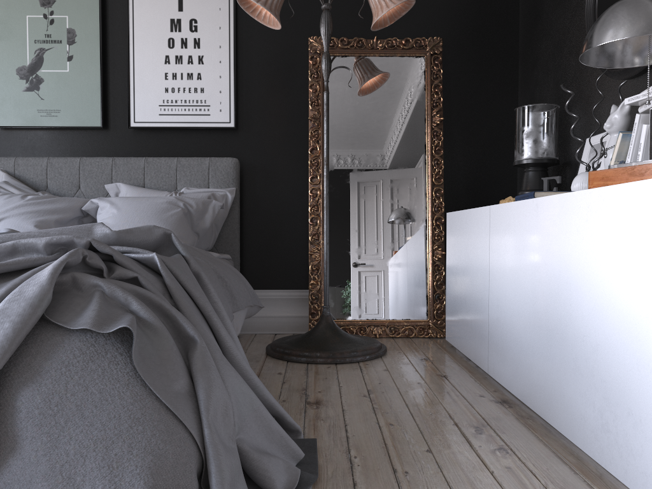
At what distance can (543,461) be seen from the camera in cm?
184

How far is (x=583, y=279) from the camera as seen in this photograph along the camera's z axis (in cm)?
181

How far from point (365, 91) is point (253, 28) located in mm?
945

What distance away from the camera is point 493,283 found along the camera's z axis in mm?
2737

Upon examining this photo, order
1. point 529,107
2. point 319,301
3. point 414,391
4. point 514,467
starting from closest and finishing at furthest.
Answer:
1. point 514,467
2. point 414,391
3. point 529,107
4. point 319,301

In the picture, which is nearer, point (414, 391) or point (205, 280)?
point (205, 280)

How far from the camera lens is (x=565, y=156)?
3432 millimetres

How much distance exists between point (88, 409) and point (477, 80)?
3715mm

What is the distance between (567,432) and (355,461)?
736mm

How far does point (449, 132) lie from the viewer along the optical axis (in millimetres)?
4222

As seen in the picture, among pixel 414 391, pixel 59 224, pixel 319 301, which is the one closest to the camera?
pixel 414 391

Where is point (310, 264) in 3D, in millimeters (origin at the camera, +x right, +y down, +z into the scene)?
(-112, 63, 4053)

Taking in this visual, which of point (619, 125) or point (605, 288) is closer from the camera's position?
point (605, 288)

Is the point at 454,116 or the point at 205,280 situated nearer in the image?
the point at 205,280

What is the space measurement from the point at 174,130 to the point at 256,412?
2.97 metres

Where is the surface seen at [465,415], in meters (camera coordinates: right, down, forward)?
(0.57, 0.65, 2.31)

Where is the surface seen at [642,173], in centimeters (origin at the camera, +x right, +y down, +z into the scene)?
(89, -23, 160)

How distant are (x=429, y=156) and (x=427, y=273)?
847 millimetres

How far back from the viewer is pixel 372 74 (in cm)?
415

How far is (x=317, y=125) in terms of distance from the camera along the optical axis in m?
4.09

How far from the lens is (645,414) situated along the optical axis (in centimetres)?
147

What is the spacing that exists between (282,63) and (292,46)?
0.14m

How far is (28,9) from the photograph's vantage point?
13.4 ft
